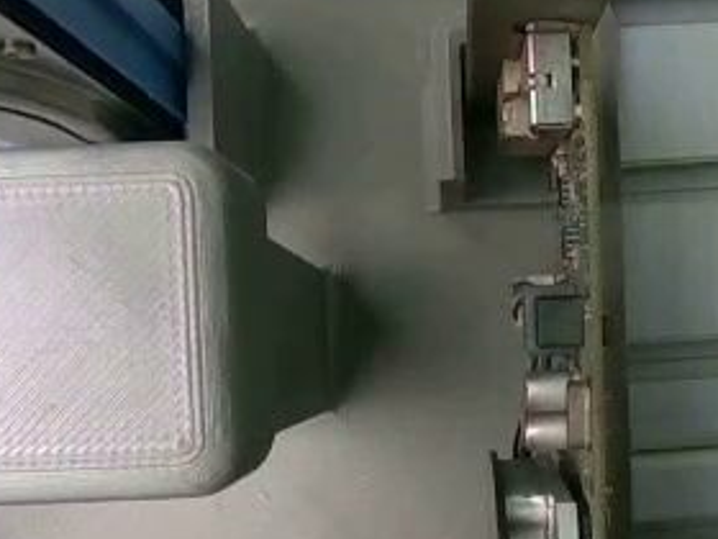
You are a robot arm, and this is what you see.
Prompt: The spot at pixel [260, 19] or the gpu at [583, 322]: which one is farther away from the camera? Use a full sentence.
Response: Out of the spot at pixel [260, 19] and the gpu at [583, 322], the one further from the camera is the spot at pixel [260, 19].

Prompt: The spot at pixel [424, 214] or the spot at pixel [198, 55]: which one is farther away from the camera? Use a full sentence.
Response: Out of the spot at pixel [424, 214] and the spot at pixel [198, 55], the one further from the camera is the spot at pixel [424, 214].

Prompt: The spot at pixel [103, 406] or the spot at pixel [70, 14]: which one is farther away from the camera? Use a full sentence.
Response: Out of the spot at pixel [103, 406] and the spot at pixel [70, 14], the one further from the camera is the spot at pixel [70, 14].

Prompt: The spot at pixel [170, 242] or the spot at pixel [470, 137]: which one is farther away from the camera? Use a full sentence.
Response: Out of the spot at pixel [170, 242] and the spot at pixel [470, 137], the one further from the camera is the spot at pixel [470, 137].

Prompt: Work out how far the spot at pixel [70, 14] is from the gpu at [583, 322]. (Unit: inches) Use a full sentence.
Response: Measured point to point, the spot at pixel [70, 14] and the gpu at [583, 322] are 3.3 inches apart.

